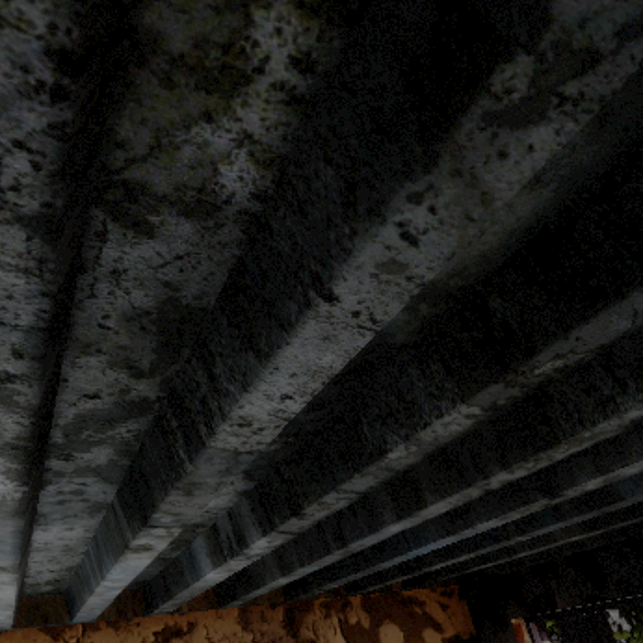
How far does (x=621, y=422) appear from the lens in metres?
1.74

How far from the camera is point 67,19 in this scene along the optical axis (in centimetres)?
46

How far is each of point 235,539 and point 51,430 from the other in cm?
125

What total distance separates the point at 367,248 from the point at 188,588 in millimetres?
2853

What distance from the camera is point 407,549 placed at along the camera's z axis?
3160mm

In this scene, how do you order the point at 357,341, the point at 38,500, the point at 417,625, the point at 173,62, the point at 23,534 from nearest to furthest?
the point at 173,62, the point at 357,341, the point at 23,534, the point at 38,500, the point at 417,625

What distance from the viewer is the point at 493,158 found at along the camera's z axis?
720 millimetres

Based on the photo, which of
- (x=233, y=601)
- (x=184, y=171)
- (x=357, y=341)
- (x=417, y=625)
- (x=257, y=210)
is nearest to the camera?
(x=184, y=171)

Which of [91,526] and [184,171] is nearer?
[184,171]

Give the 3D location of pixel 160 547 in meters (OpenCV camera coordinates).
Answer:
(-0.60, 0.85, 2.10)

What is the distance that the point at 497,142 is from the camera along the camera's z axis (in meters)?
0.70

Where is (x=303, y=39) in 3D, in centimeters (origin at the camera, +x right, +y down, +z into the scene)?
(-3, -32, 72)

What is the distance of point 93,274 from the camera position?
969mm

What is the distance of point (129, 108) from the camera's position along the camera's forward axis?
2.38 ft

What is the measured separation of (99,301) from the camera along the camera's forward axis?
3.40ft

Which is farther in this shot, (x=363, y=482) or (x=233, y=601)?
(x=233, y=601)

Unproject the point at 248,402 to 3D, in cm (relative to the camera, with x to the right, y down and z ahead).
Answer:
(-15, 16, 114)

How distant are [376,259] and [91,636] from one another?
3962mm

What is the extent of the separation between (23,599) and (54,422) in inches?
112

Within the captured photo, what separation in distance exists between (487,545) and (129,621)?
95.3 inches

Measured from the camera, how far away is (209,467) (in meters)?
1.43

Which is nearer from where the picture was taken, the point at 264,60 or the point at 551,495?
the point at 264,60

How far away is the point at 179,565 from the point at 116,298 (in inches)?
99.0
